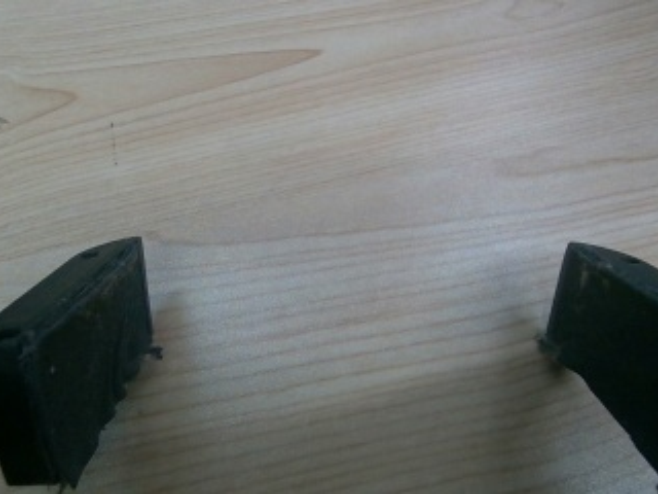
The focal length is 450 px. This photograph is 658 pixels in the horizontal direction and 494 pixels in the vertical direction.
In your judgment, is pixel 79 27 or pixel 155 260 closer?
pixel 155 260

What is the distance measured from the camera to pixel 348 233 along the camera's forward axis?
0.369ft

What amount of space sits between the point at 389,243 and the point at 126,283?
6.2 cm

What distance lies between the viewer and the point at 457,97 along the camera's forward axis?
0.133m

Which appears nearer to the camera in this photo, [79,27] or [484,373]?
[484,373]

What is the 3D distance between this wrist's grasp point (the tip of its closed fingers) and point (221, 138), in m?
0.051

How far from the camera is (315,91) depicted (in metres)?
0.131

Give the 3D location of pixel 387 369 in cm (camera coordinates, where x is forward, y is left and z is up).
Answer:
(10.0, -1.3, -2.7)

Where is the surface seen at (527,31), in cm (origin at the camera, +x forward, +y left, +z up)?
(14.7, -6.4, 7.0)

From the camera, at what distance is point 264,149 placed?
0.399 feet

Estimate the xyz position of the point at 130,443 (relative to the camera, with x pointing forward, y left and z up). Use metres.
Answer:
(0.090, 0.041, -0.041)

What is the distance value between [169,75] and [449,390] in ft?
0.379

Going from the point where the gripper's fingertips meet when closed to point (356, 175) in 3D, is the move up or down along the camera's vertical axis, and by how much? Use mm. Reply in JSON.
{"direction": "up", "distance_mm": 25}

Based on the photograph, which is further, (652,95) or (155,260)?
(652,95)

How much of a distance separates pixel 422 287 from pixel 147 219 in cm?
7.1

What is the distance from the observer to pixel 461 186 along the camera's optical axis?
12.1 cm

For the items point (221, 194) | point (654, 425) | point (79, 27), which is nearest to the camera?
point (654, 425)

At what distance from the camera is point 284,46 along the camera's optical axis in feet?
0.453

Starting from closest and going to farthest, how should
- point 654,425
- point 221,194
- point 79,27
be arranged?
point 654,425 < point 221,194 < point 79,27

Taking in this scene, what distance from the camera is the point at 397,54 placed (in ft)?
0.458

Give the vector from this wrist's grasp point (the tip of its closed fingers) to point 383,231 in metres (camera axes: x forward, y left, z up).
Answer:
(0.001, -0.009, 0.010)

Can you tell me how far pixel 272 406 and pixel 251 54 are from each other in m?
0.103

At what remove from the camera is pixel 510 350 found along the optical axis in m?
0.103

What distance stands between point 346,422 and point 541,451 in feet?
0.135

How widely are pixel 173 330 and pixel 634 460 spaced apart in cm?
10.2

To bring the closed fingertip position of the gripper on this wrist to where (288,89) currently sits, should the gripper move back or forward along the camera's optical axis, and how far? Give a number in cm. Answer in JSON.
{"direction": "forward", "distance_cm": 1.8}

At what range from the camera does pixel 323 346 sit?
101 mm
